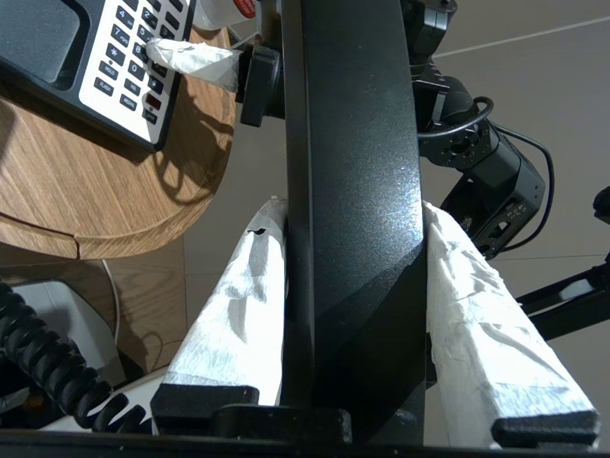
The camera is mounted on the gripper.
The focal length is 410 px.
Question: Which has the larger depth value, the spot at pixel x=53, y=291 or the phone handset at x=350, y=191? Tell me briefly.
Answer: The spot at pixel x=53, y=291 is the farther one.

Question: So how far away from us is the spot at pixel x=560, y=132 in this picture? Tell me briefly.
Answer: It's 871 mm away.

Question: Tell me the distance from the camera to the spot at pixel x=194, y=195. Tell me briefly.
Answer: About 431 mm from the camera.

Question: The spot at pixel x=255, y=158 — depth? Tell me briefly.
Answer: Its depth is about 1203 mm.

